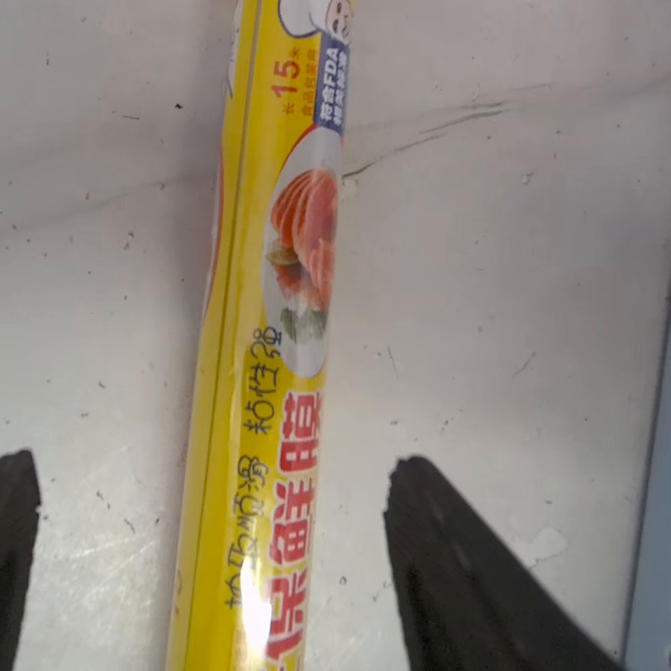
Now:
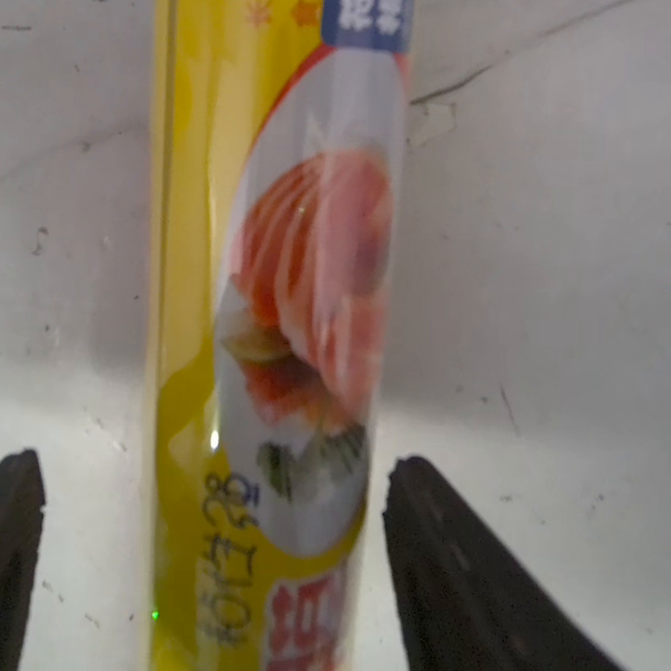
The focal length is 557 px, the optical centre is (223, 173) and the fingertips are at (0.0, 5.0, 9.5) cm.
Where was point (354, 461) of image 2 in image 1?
[323, 331]
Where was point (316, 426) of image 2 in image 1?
[308, 302]
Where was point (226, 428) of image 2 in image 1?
[266, 301]
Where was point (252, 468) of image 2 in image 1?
[278, 323]
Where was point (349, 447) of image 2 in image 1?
[321, 321]
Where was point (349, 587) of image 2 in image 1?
[320, 407]
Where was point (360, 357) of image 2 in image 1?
[326, 274]
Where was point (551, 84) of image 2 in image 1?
[403, 175]
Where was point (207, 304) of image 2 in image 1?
[258, 240]
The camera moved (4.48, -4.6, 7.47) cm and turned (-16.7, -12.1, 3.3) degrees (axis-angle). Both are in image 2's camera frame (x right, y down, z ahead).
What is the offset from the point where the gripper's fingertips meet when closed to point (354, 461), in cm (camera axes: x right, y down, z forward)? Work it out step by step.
Same point in image 1: (323, 331)
Lens distortion: small
With the camera's turn undone = (323, 331) rotated by (16.7, 12.1, -3.3) degrees = (450, 159)
Shift in y = 159 - 461 = -302 px
Pixels from centre = 159 - 173 = -14 px
Depth = (focal length × move down - pixels from centre × move ahead) / shift = (557 × (-4.6) - (-14) × 7.47) / (-302) = (-2562.2 - (-104.58)) / (-302) = -2457.62 / (-302) = 8.1 cm
Right of the camera ≈ 1.9 cm
Down from the camera ≈ 4.0 cm
From the fingertips = (right, down, depth) - fingertips = (1.9, 4.0, 8.1) - (0.0, 5.0, 9.5) = (1.9, -1.0, -1.4) cm
Would closing now pinch that exact spot? maybe
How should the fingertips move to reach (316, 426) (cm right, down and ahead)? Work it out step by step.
Same point in image 1: (308, 302)
Lens distortion: small
With the camera's turn undone = (308, 302) rotated by (16.7, 12.1, -3.3) degrees = (434, 131)
Shift in y = 131 - 426 = -295 px
Pixels from centre = 131 - 173 = -42 px
Depth = (focal length × move down - pixels from centre × move ahead) / shift = (557 × (-4.6) - (-42) × 7.47) / (-295) = (-2562.2 - (-313.74)) / (-295) = -2248.46 / (-295) = 7.6 cm
Right of the camera ≈ 1.3 cm
Down from the camera ≈ 3.3 cm
From the fingertips = (right, down, depth) - fingertips = (1.3, 3.3, 7.6) - (0.0, 5.0, 9.5) = (1.3, -1.7, -1.9) cm
Would closing now pinch that exact spot? no
